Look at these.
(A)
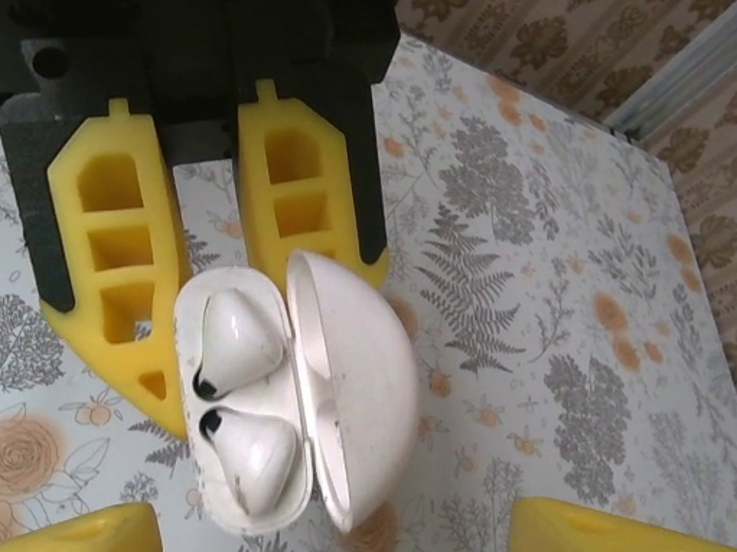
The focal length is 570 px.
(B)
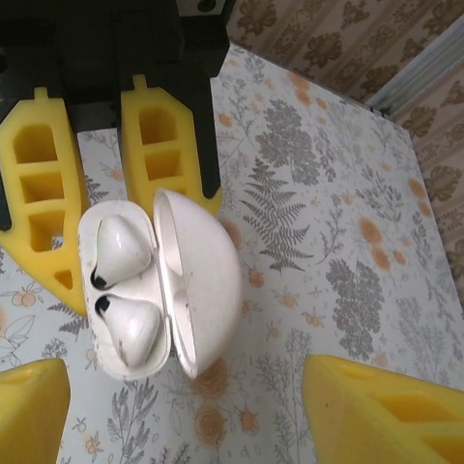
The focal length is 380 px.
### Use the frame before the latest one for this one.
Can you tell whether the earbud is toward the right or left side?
left

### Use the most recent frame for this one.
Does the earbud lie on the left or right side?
left

